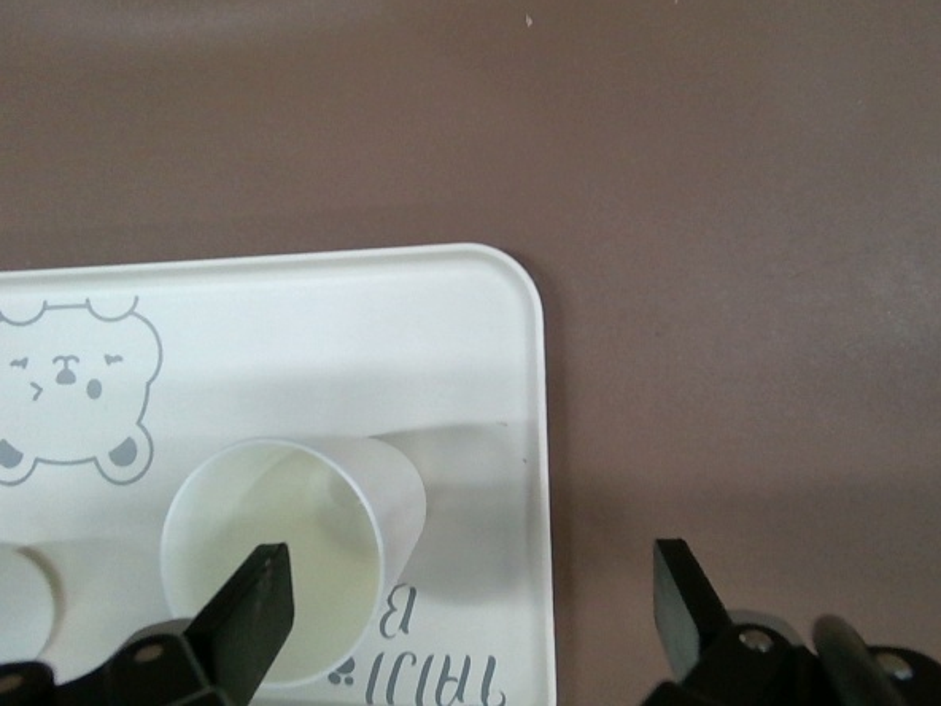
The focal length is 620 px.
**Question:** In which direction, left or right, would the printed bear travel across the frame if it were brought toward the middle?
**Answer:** right

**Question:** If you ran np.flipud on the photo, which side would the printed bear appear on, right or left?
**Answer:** left

